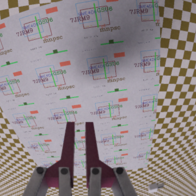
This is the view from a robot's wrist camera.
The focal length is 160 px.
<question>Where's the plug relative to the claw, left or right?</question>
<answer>right</answer>
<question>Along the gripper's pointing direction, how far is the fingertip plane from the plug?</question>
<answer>45 mm</answer>
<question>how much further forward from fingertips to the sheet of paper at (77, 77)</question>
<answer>62 mm</answer>
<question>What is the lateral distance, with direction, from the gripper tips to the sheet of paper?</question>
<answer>3 mm left</answer>
